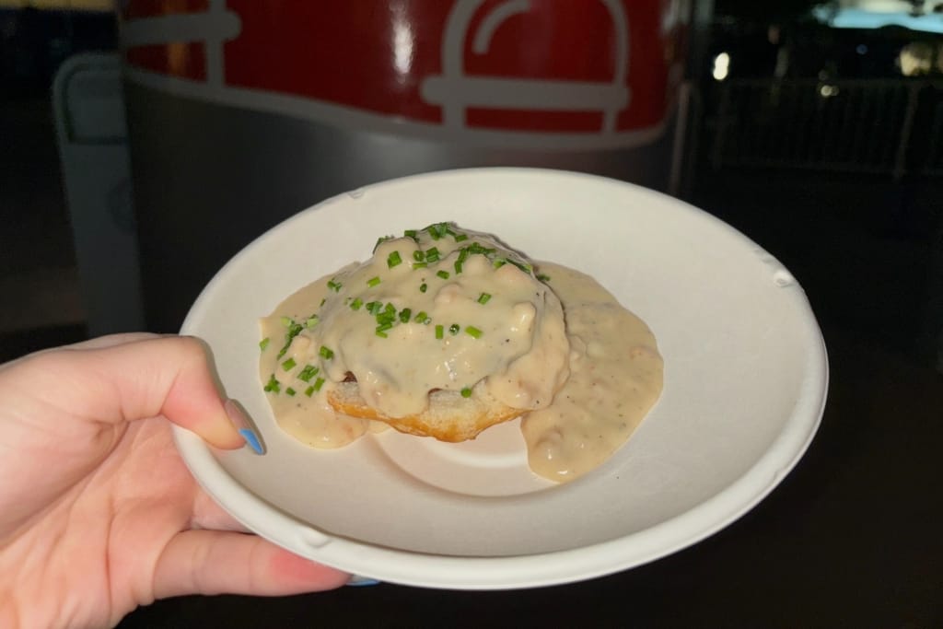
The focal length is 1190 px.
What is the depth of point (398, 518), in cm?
29.7
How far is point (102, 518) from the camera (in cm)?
33.6
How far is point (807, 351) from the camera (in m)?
0.296
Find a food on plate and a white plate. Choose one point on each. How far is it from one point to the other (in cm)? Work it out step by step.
Food on plate: at (460, 353), depth ≈ 31.2 cm
White plate: at (530, 518), depth ≈ 29.5 cm
Gap across the image ≈ 4.4 cm
Depth gap = 31.2 − 29.5 = 1.7 cm
Straight-line distance = √(gap across the image² + depth gap²) = √(4.4² + 1.7²) = 4.7 cm
